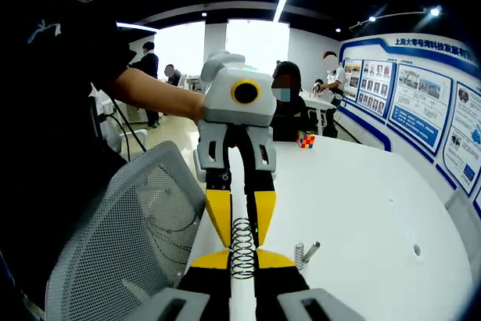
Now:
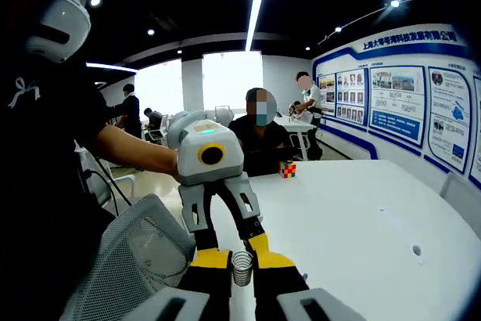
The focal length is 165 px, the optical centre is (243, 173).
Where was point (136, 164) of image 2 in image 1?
[154, 106]
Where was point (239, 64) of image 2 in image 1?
[265, 33]
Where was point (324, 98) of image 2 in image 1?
[347, 81]
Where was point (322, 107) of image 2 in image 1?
[344, 90]
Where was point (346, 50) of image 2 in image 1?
[377, 40]
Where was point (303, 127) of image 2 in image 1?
[322, 104]
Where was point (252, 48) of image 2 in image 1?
[280, 20]
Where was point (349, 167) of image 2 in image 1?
[365, 152]
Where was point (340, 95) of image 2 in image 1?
[364, 83]
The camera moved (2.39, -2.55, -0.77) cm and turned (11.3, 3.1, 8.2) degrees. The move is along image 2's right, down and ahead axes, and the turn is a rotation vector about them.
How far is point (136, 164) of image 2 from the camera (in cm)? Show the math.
In image 1: (154, 106)
Lens distortion: too large to triangulate
Estimated depth ~ 27.7 cm
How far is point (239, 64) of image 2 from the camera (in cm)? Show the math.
In image 1: (265, 33)
Lens distortion: too large to triangulate
Estimated depth ~ 396.0 cm
